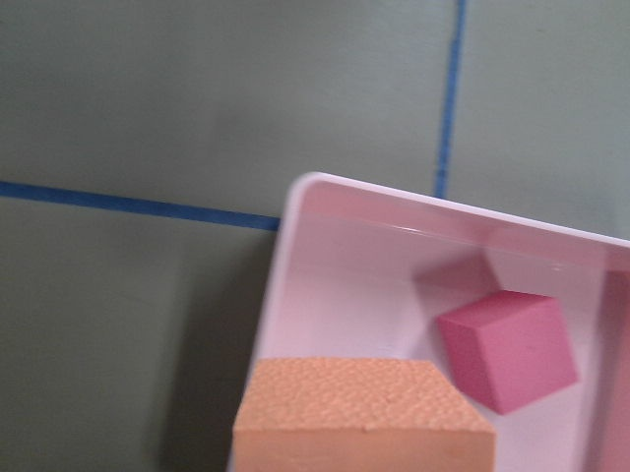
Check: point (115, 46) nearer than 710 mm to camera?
yes
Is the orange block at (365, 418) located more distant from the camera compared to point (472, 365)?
no
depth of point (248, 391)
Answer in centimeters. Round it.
12
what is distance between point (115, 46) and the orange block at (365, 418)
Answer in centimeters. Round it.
31
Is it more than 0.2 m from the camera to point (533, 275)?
yes
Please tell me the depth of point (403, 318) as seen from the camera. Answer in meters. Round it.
0.35
